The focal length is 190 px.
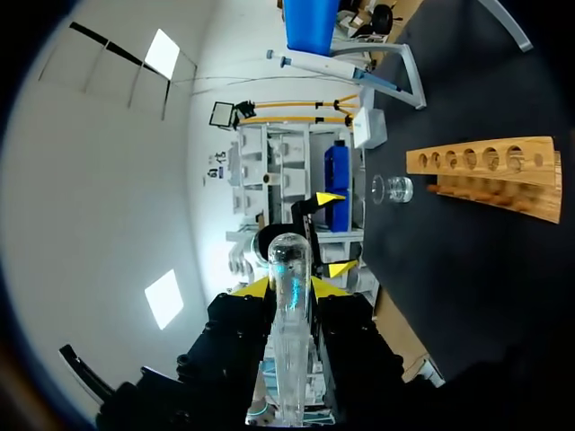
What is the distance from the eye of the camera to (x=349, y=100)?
2.033 meters

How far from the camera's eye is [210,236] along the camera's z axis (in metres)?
2.529

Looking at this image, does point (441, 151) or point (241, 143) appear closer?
point (441, 151)

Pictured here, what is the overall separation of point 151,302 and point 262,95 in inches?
113.37

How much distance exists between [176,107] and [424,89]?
2.725 metres

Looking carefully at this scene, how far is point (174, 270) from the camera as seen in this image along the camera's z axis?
81.85 inches

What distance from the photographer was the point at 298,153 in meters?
1.786

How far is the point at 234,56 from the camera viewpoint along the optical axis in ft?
6.871

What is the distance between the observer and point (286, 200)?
6.412 feet

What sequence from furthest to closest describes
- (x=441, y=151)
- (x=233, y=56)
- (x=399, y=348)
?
(x=233, y=56) → (x=399, y=348) → (x=441, y=151)

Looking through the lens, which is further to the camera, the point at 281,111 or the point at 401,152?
the point at 281,111

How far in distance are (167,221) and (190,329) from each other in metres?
1.707

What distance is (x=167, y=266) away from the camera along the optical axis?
6.395 ft

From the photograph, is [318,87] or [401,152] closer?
[401,152]

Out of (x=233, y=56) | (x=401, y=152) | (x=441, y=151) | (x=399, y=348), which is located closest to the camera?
(x=441, y=151)

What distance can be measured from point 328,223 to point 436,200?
1961mm

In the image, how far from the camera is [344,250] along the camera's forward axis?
6.302 feet

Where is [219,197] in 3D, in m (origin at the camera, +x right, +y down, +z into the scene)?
(-0.964, -0.158, 2.434)

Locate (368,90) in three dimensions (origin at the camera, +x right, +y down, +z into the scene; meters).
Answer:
(0.251, -0.387, 0.489)

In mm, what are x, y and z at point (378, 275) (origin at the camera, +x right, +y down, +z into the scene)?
(287, 215, 550)

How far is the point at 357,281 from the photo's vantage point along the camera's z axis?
2037 mm

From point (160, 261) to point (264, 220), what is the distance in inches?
55.01

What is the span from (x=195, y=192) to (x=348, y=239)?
6.867ft
